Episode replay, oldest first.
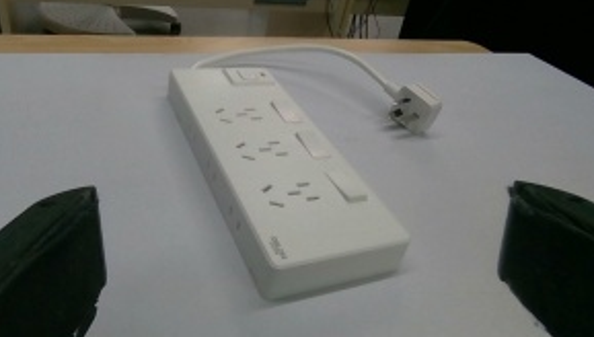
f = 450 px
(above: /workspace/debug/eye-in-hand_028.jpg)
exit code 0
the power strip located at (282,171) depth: 0.272 m
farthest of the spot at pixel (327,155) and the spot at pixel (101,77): the spot at pixel (101,77)
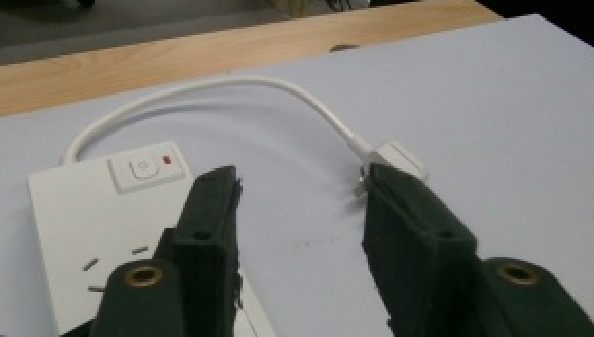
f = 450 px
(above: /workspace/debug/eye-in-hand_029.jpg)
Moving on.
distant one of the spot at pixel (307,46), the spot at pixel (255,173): the spot at pixel (307,46)
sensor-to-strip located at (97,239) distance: 0.208 m
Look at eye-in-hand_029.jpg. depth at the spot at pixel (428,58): 0.433 m
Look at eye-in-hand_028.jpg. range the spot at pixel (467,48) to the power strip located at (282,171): 0.552 m
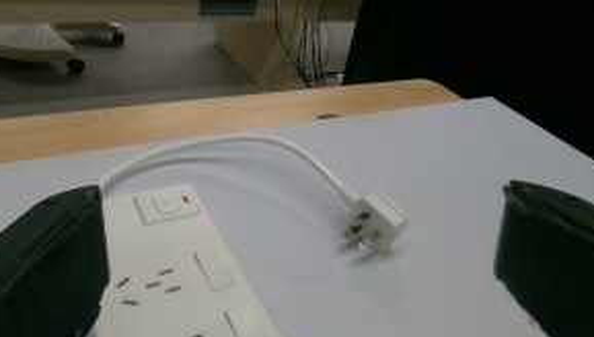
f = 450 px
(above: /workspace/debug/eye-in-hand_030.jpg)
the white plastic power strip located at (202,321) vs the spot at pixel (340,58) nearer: the white plastic power strip located at (202,321)
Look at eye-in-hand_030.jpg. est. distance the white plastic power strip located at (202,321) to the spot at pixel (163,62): 1.799 m
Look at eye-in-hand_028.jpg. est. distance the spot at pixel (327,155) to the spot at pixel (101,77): 0.211 m
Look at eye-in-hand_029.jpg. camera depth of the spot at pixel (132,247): 0.209 m
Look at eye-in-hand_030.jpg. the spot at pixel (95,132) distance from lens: 0.398 m
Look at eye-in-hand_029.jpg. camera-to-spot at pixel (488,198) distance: 0.313 m
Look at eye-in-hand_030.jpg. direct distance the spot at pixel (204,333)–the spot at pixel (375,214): 0.149 m
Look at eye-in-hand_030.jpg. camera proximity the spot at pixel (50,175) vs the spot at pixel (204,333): the spot at pixel (204,333)
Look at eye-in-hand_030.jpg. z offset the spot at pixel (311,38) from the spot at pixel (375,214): 1.379 m
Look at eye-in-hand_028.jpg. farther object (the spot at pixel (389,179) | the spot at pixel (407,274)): the spot at pixel (389,179)
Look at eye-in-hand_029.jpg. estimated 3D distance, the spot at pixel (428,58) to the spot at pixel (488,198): 0.172 m
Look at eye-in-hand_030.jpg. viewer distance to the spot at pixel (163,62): 1.860 m
